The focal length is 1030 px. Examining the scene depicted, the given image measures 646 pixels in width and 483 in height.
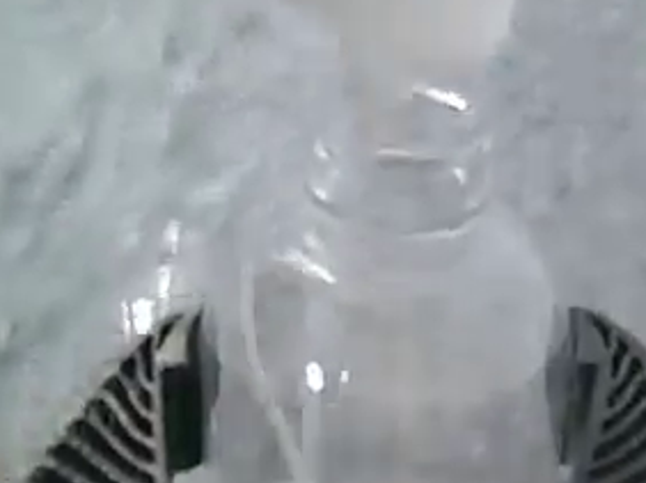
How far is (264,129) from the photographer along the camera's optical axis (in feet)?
0.87

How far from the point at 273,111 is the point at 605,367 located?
0.551 ft

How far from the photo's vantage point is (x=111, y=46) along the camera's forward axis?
0.28m

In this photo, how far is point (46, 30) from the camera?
277mm

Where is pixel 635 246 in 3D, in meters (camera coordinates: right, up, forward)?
(0.080, -0.001, 0.260)

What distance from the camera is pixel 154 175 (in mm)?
258

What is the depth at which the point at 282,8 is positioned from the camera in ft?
0.94

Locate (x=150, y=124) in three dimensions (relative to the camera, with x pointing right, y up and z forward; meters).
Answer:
(-0.043, 0.030, 0.265)

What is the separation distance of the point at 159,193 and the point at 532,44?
11.4cm

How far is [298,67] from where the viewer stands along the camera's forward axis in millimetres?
276

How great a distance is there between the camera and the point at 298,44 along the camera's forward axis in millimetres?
281

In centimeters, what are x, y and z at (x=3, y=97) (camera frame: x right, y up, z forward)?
(-7.9, 3.6, 26.5)

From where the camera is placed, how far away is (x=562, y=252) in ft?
0.85

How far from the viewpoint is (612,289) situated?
254 millimetres

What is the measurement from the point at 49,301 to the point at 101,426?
0.14 metres
